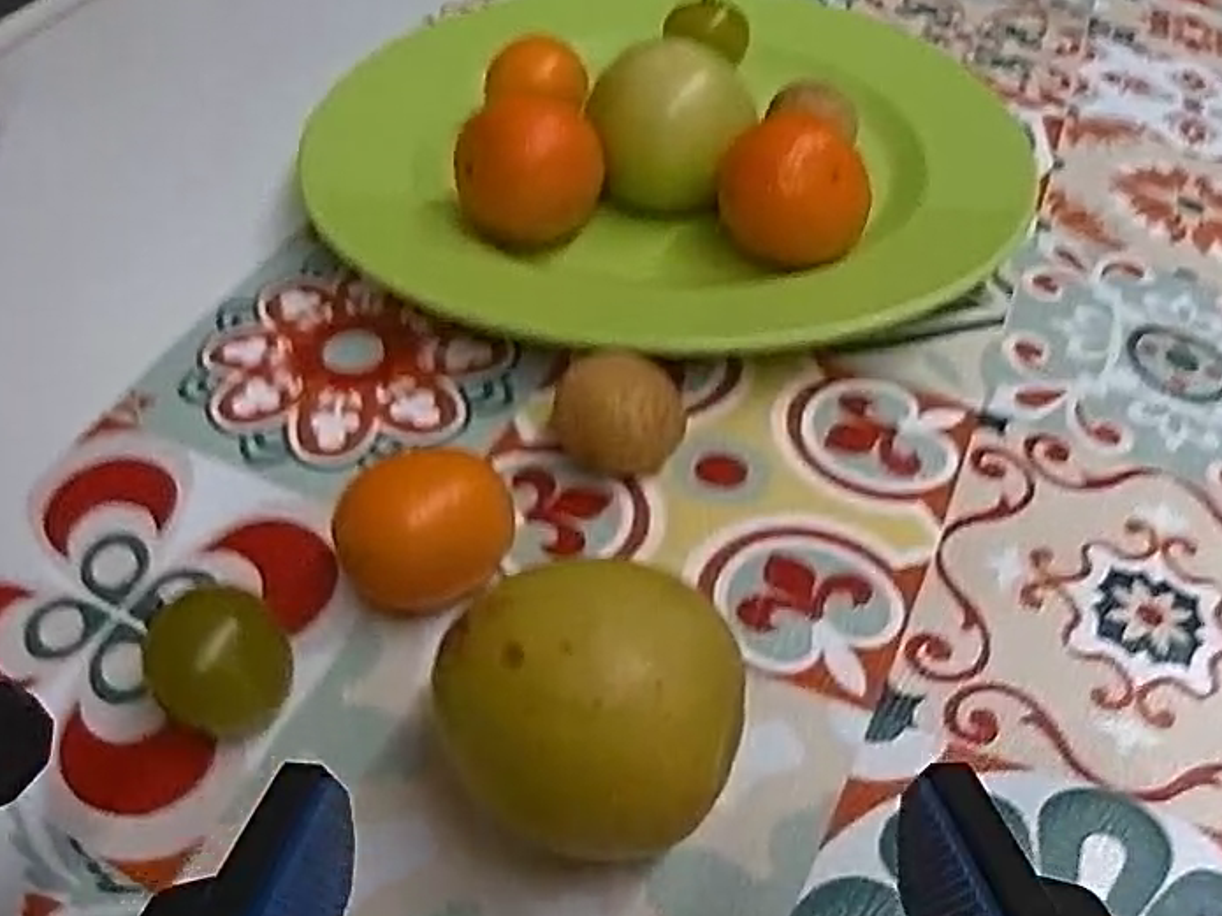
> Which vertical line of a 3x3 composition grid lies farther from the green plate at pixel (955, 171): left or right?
left
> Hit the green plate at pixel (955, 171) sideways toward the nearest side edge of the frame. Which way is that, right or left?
right
